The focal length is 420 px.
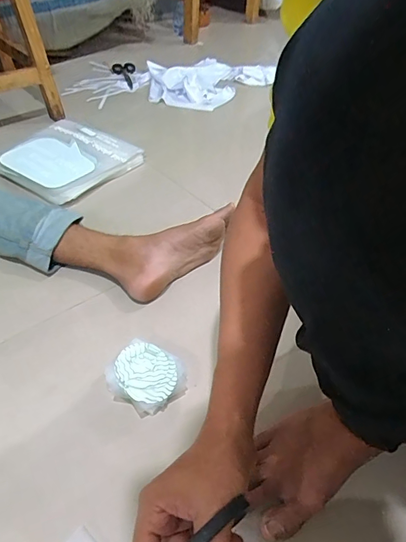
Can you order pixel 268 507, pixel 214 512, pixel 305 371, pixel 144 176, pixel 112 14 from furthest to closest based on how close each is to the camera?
pixel 112 14 > pixel 144 176 > pixel 305 371 > pixel 268 507 > pixel 214 512

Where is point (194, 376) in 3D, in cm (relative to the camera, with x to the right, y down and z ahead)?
(-1.2, 15.1, 57.5)

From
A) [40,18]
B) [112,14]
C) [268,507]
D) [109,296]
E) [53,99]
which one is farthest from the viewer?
[112,14]

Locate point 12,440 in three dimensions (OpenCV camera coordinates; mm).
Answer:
(-241, 214, 487)

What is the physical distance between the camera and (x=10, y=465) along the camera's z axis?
46.5cm

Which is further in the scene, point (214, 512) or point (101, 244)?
point (101, 244)

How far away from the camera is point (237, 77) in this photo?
1.359 m

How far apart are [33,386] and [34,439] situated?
77 millimetres

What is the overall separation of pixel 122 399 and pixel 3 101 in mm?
882

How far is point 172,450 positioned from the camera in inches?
19.66

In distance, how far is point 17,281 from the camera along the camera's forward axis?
0.700m

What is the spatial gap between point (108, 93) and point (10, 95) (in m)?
0.304

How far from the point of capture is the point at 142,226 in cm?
90.9

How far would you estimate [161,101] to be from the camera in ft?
4.096

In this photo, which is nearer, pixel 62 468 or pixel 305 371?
pixel 62 468

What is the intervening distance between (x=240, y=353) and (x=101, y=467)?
24.5 cm

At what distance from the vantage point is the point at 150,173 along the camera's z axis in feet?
3.218

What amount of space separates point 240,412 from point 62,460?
0.262m

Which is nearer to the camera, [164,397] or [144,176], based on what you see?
[164,397]

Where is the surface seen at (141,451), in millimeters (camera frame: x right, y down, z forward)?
(-77, 227, 493)

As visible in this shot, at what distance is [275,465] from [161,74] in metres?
1.216

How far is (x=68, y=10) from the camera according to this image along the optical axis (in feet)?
4.280

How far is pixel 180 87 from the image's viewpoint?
1.280 metres
